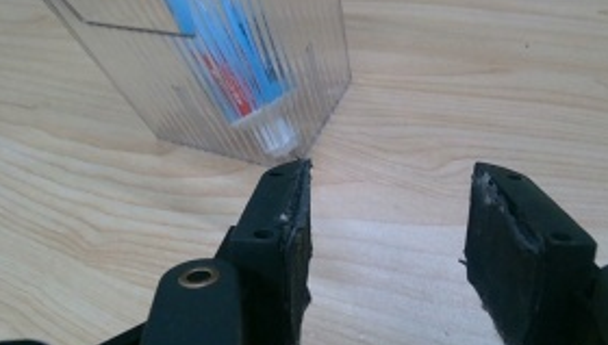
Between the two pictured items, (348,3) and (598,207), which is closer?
(598,207)

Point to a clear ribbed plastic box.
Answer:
(207, 64)

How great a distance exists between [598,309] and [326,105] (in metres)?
0.205

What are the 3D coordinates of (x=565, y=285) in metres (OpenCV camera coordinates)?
(0.041, 0.018, 0.069)

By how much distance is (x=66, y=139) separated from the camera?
313mm

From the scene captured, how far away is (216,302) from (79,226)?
0.223 meters

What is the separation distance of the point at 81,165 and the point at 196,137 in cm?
8.0

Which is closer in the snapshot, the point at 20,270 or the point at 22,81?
the point at 20,270

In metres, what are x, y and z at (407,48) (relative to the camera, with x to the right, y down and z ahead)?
(0.064, -0.076, 0.288)

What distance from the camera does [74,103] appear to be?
33.7 cm

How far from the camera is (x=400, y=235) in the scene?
0.208 metres

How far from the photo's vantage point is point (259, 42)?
0.627ft

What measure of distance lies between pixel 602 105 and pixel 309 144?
0.496ft

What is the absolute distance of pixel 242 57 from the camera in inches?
7.45

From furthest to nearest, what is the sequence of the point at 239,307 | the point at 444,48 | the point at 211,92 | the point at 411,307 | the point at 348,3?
the point at 348,3, the point at 444,48, the point at 211,92, the point at 411,307, the point at 239,307

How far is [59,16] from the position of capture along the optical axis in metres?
0.224

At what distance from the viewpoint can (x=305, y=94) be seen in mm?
234

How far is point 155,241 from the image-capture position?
24.2 cm
